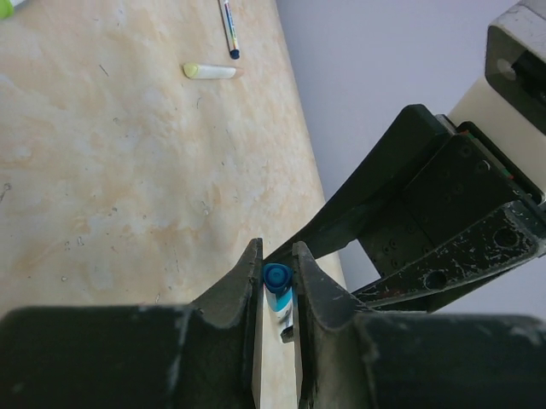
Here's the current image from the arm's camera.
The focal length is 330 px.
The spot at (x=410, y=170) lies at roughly 17 cm from the camera.
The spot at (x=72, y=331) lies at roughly 3 cm from the camera.
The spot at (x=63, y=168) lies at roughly 16 cm from the camera.
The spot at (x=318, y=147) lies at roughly 73 cm from the camera.
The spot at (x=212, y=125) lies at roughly 31 cm from the camera.
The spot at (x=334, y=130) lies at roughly 72 cm from the camera.
